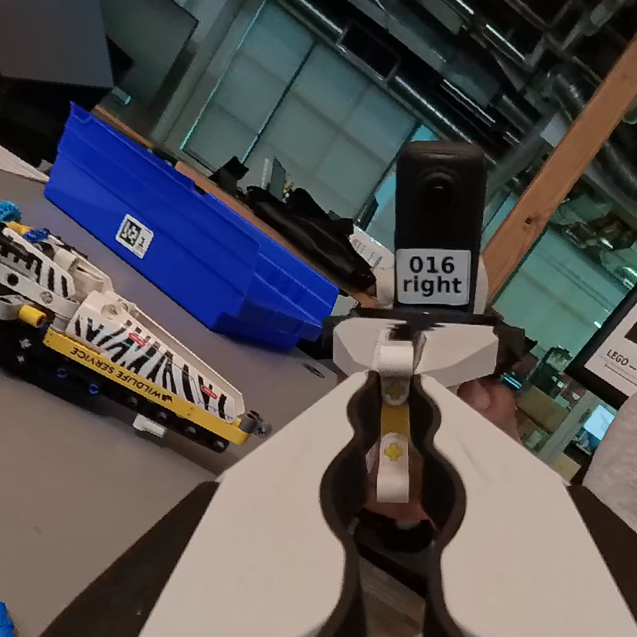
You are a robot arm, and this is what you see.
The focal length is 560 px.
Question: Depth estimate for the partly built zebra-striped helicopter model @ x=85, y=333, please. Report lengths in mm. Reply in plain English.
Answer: The distance from the camera to the partly built zebra-striped helicopter model @ x=85, y=333 is 284 millimeters.

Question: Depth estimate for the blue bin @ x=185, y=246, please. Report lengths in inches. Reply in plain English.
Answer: Measured from the camera, the blue bin @ x=185, y=246 is 24.4 inches away.

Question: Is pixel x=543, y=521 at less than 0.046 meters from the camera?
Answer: no

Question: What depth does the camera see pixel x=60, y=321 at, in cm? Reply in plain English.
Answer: From where the picture was taken, pixel x=60, y=321 is about 28.4 centimeters away.

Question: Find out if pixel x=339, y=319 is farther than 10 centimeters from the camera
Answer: yes

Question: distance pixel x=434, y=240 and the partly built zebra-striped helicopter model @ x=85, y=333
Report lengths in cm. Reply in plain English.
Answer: A string stretched from pixel x=434, y=240 to the partly built zebra-striped helicopter model @ x=85, y=333 would measure 17.5 centimeters.

